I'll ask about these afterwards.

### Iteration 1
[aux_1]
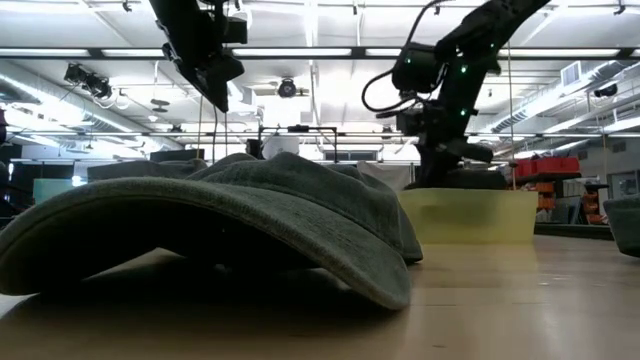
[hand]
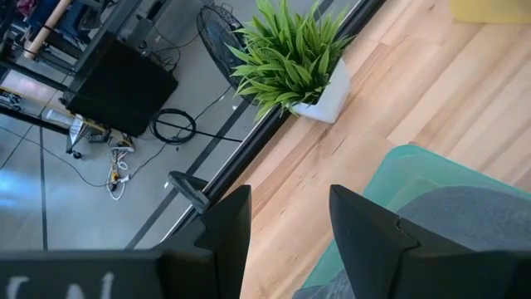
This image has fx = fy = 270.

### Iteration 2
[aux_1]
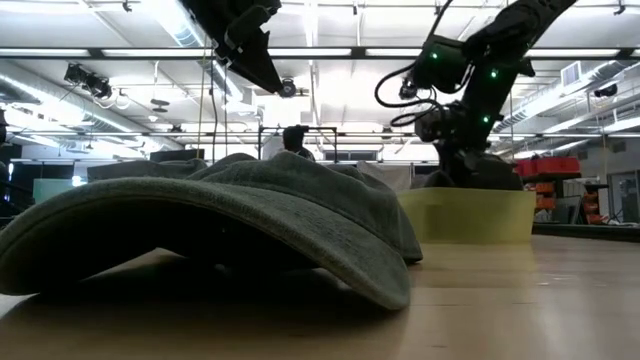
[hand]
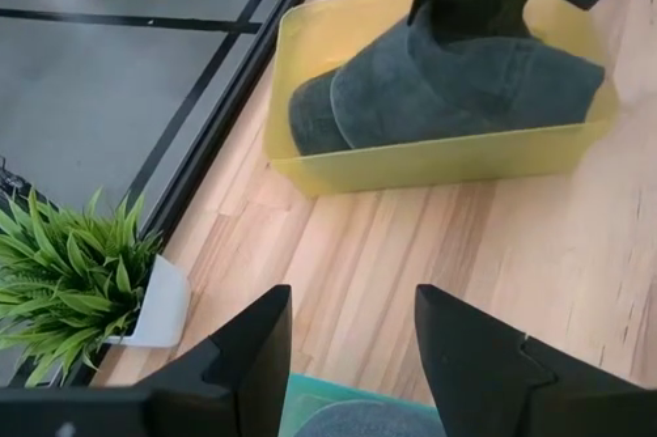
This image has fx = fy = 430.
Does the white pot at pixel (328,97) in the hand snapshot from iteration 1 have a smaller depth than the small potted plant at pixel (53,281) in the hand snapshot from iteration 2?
nope

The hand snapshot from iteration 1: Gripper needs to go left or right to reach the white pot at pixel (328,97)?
right

